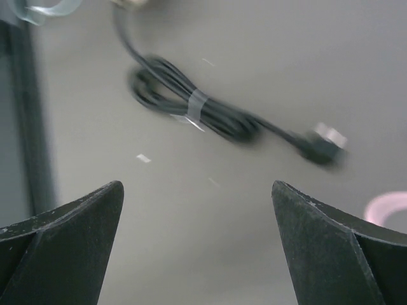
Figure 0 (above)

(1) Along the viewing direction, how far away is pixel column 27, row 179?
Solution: 32.3 cm.
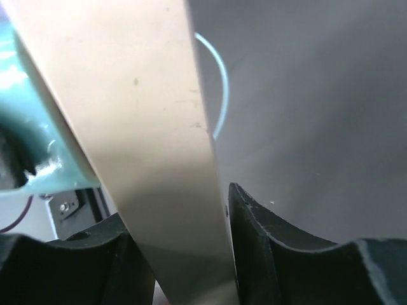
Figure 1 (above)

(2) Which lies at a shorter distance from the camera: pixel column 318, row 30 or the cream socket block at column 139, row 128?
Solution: The cream socket block at column 139, row 128.
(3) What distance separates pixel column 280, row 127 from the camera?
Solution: 20.8 cm.
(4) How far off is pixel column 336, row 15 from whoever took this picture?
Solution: 18.1 cm.
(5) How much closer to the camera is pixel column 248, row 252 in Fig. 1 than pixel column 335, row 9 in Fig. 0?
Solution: 21.4 cm.
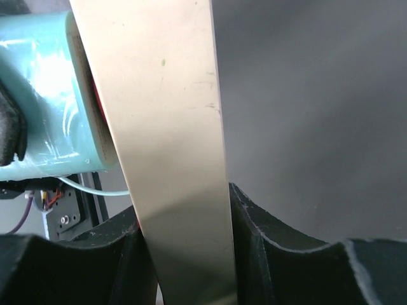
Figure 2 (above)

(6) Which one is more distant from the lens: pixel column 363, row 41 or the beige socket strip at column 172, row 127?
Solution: Pixel column 363, row 41.
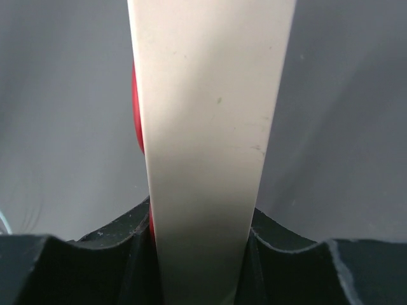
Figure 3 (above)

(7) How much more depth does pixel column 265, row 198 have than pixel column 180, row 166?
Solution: 11.1 cm.
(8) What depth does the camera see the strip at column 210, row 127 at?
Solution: 6.4 cm.
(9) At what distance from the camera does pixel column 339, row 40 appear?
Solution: 15.3 cm.
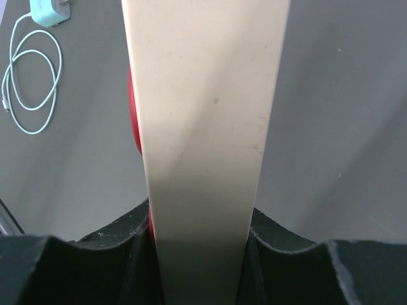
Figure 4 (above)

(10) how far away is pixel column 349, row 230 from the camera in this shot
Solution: 19.5 cm.
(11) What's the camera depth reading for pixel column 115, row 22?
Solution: 30.2 cm.
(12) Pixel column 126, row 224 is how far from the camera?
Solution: 8.8 cm.
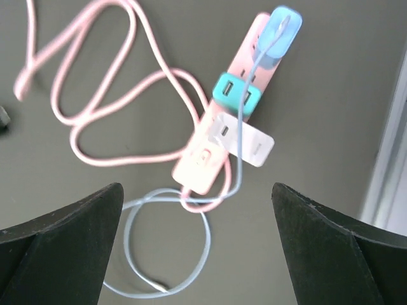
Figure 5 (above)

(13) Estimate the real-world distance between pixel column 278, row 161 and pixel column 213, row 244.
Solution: 13.5 cm.
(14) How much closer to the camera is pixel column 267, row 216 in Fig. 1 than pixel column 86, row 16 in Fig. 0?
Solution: 26.1 cm.
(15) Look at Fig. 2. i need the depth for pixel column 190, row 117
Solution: 7.0 cm.
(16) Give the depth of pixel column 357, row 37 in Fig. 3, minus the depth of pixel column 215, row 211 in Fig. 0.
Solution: -13.0 cm.
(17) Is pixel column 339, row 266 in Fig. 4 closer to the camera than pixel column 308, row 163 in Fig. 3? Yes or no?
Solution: Yes.
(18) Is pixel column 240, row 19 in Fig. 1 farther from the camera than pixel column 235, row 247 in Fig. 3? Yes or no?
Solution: Yes.
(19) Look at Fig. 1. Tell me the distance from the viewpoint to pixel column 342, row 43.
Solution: 18.0 cm.
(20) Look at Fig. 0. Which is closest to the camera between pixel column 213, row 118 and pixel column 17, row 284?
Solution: Pixel column 17, row 284.
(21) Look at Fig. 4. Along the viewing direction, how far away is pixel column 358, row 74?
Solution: 18.9 cm.
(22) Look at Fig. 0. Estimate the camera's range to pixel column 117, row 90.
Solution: 32.4 cm.
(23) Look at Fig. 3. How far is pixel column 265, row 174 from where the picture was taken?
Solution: 17.9 cm.
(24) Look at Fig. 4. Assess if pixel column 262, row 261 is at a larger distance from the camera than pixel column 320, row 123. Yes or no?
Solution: No.
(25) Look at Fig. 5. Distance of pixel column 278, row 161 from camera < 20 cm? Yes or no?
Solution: No.
